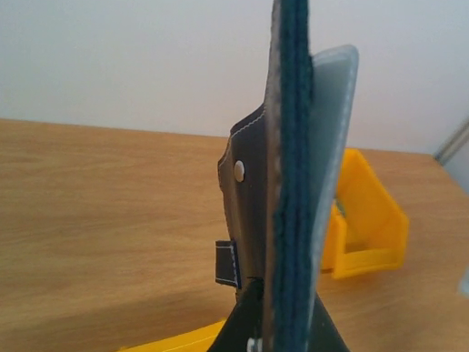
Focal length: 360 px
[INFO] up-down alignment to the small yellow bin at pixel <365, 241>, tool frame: down 24.3 cm
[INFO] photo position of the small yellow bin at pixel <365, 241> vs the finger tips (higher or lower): higher
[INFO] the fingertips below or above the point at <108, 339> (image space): above
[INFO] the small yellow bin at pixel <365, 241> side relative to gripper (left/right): right
